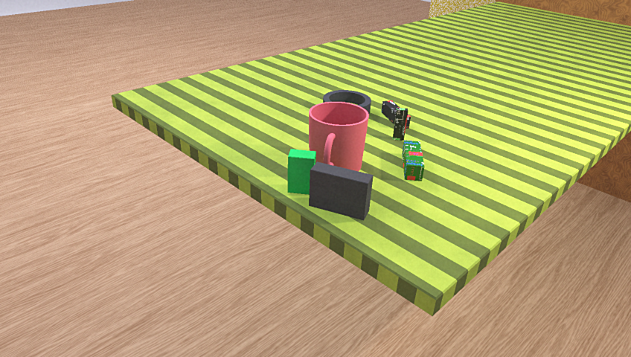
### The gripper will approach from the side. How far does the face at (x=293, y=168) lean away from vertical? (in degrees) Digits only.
0

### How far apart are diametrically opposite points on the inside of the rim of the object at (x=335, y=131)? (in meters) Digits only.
0.088

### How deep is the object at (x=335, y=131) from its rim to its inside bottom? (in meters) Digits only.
0.089

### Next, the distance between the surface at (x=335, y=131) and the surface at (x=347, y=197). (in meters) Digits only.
0.116

